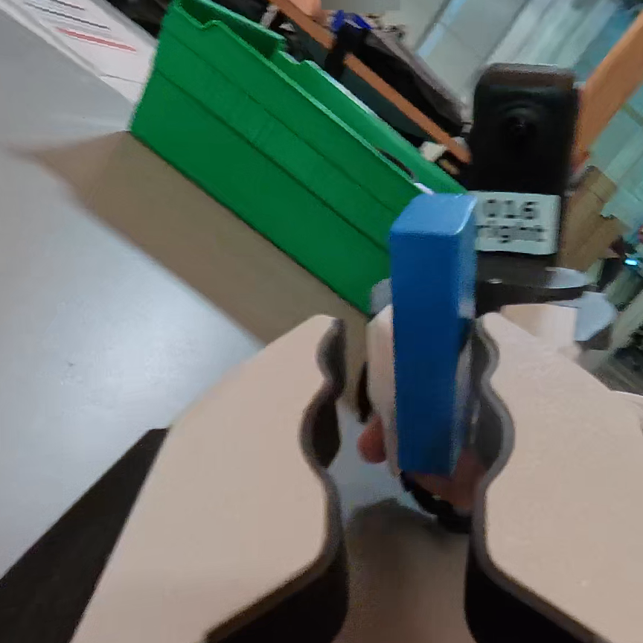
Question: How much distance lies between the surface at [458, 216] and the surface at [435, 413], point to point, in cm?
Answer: 4.5 centimeters

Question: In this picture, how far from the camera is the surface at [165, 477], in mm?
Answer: 88 millimeters

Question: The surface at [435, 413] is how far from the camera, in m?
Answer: 0.135 meters

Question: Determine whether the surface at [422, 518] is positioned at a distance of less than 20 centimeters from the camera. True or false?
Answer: False

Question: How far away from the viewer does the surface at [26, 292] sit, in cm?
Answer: 26.1 centimeters

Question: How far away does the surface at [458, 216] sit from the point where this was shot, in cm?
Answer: 12.5 centimeters

